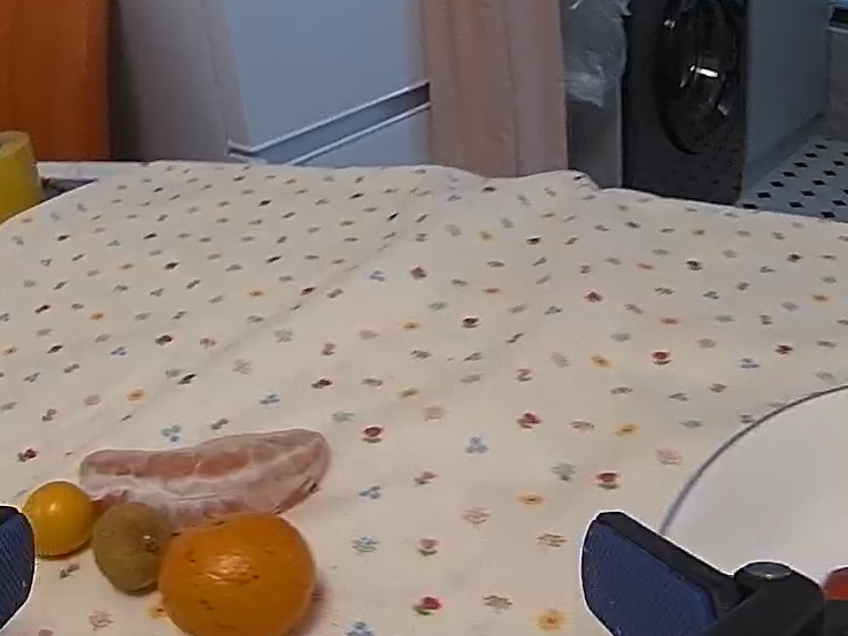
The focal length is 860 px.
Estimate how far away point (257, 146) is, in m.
1.06
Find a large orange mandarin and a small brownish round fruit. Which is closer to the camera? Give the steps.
Large orange mandarin: pixel (237, 582), depth ~ 22.3 cm
Small brownish round fruit: pixel (129, 535), depth ~ 25.5 cm
Comparison: 22.3 < 25.5
Answer: large orange mandarin
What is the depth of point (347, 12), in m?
1.09
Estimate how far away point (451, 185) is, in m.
0.49
